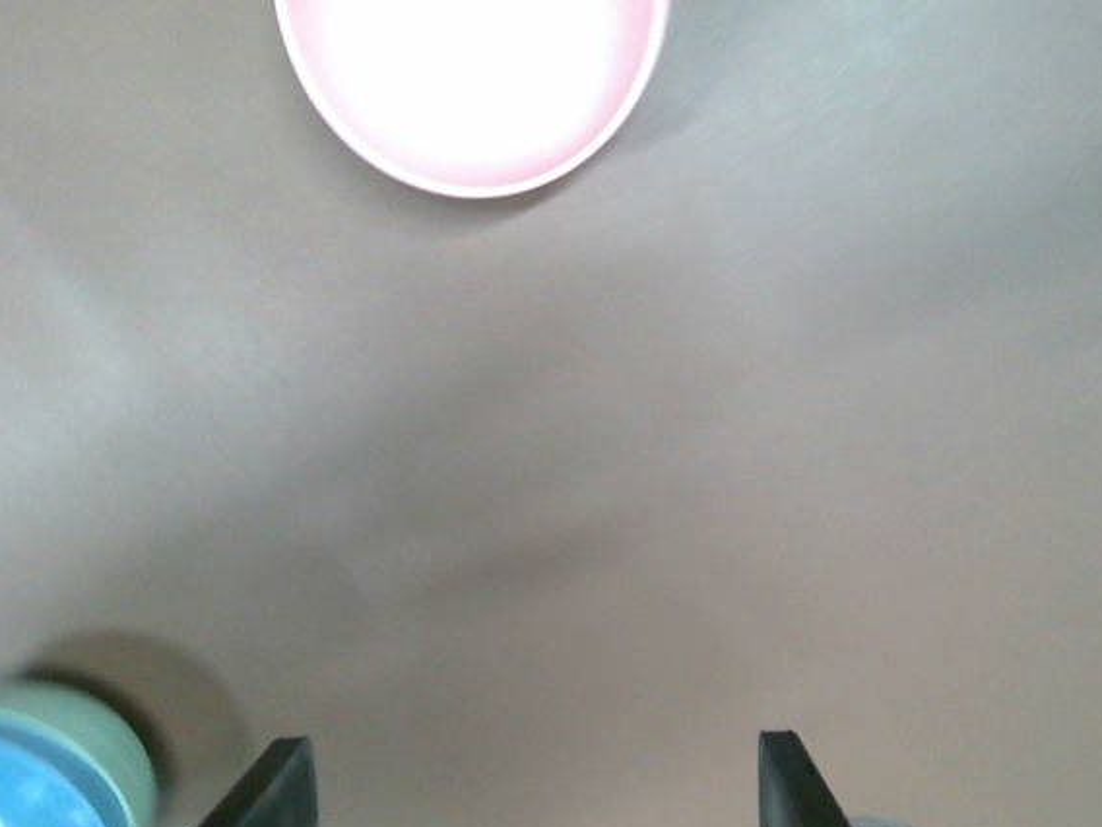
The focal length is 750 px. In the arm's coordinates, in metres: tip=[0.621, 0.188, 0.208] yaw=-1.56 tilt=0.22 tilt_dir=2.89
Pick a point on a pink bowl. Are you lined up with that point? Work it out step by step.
Pink bowl: pixel (474, 88)
Where the gripper would land: (588, 452)
Gap right in the image ≈ -0.044 m
Gap up in the image ≈ 0.159 m
Image right, in the arm's axes = (cos(yaw), sin(yaw)) = (cos(-1.56), sin(-1.56)) = (0.011, -1.000)
Image up, in the arm's axes = (-sin(yaw), cos(yaw)) = (1.000, 0.011)
Move = gap right × image right + gap up × image up = -0.044 × (0.011, -1.000) + 0.159 × (1.000, 0.011) = (0.159, 0.046) m
Goal = tip + move = (0.621, 0.188) + (0.159, 0.046) = (0.780, 0.234) m
Length of the move = √(0.159² + 0.046²) = 0.166 m
Lined up (within 0.02 m)? 0.166 ≥ 0.02, so no
